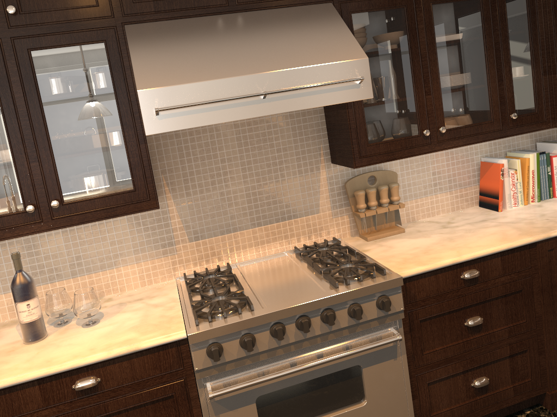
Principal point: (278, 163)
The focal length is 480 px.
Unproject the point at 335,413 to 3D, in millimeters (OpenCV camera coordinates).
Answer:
(247, 1079, 2066)

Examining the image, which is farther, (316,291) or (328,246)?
(328,246)

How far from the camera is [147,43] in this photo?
1.92 metres

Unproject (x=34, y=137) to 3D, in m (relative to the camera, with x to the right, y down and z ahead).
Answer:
(-0.98, -0.11, 1.94)

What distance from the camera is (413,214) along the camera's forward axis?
2.78 meters

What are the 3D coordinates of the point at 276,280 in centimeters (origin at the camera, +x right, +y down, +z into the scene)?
(-1, 54, 221)

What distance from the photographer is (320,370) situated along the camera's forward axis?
79.4 inches

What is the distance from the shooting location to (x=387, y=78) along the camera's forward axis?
7.67ft

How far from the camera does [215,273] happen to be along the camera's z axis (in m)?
2.40

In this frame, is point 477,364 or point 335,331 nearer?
point 335,331

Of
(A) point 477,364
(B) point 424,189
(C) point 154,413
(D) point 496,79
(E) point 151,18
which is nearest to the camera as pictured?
(C) point 154,413

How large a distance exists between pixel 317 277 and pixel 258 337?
0.42 m

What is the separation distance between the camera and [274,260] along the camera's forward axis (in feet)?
8.16

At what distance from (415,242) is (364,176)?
44cm

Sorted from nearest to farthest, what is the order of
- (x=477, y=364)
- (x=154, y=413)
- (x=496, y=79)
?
(x=154, y=413)
(x=477, y=364)
(x=496, y=79)

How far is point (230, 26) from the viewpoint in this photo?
204cm

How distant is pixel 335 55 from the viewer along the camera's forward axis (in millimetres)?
1968

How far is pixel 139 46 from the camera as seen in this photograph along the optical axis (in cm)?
191

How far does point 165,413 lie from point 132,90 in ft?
4.28

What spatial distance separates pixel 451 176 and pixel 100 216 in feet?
6.38

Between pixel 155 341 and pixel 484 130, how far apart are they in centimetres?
189

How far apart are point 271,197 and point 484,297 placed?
3.72ft
